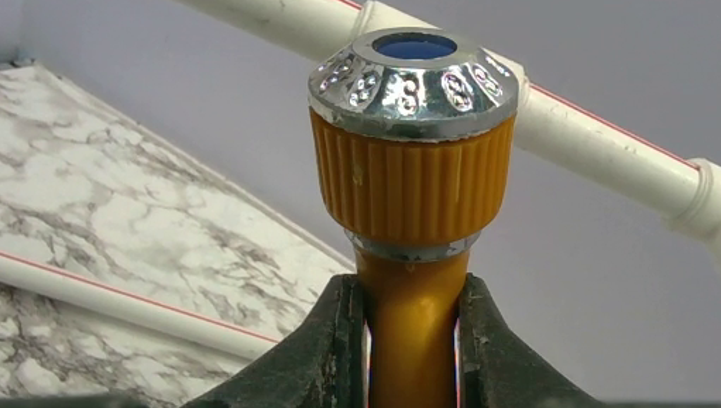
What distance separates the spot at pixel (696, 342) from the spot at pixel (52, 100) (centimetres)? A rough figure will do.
81 centimetres.

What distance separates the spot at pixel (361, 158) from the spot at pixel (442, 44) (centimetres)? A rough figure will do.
3 centimetres.

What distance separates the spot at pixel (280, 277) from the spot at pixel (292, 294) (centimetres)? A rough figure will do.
3 centimetres.

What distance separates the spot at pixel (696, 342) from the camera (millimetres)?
617 millimetres.

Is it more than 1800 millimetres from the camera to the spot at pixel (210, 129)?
No.

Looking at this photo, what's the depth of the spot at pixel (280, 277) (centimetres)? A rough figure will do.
69 centimetres.

